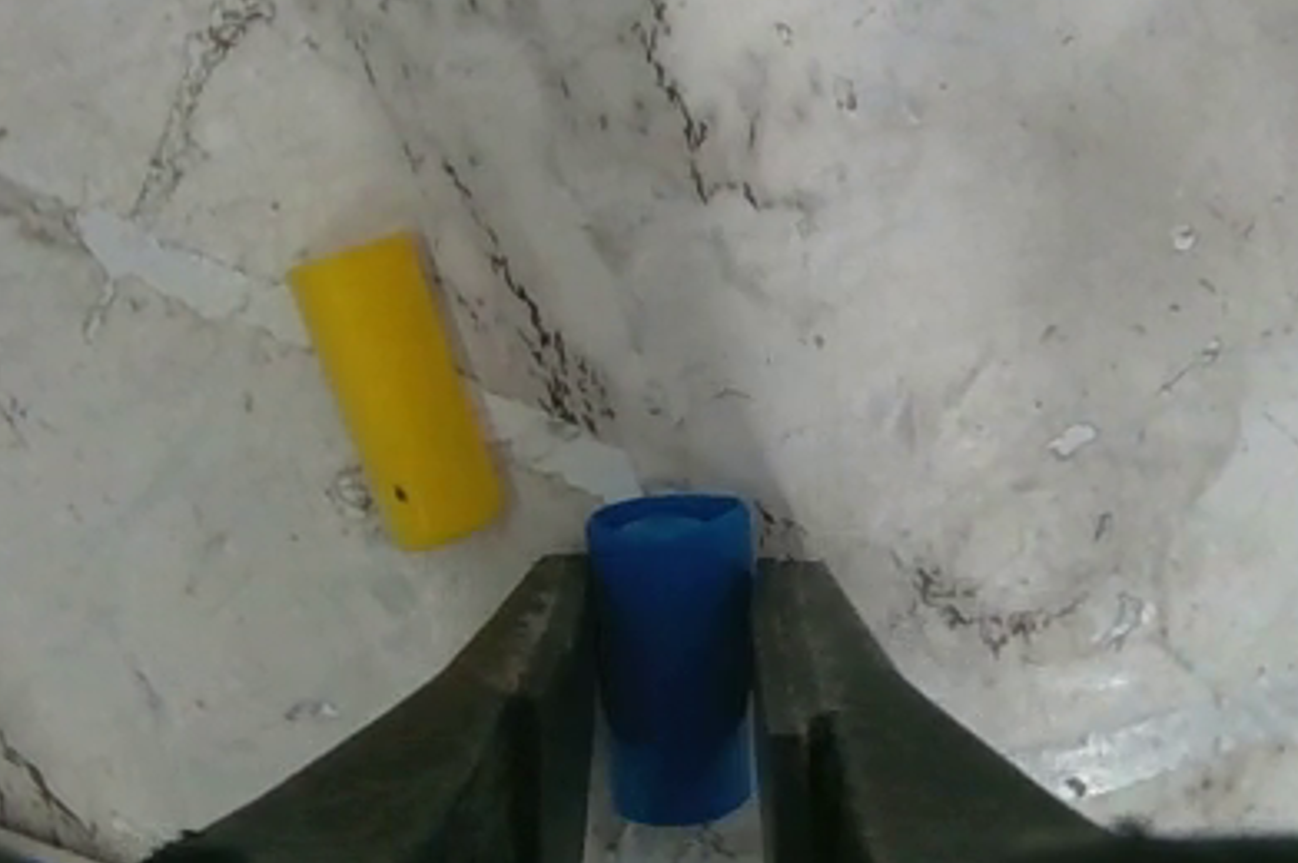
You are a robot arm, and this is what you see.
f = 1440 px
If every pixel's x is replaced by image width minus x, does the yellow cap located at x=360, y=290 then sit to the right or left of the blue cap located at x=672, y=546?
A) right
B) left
A)
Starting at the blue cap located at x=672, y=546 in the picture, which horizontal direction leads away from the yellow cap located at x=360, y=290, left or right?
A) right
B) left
A)
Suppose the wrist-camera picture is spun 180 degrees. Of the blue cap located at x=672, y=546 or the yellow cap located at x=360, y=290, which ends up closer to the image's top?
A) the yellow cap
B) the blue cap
B)
